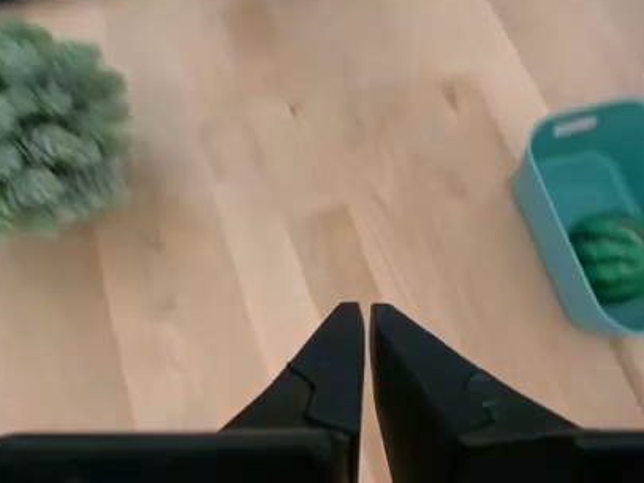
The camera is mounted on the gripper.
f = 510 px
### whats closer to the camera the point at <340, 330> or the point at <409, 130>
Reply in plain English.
The point at <340, 330> is in front.

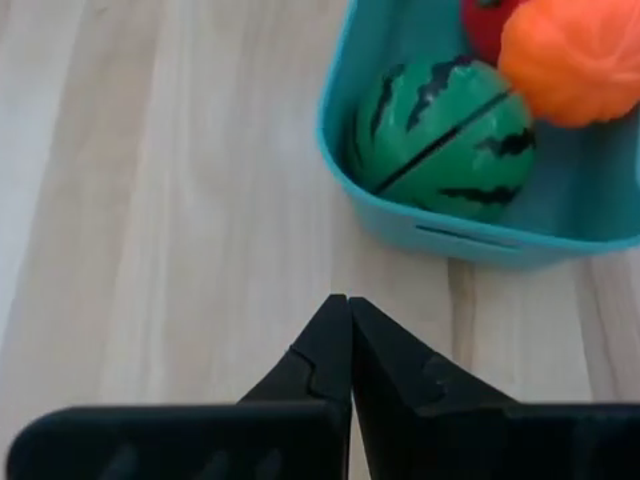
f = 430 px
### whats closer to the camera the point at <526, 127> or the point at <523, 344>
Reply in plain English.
The point at <526, 127> is in front.

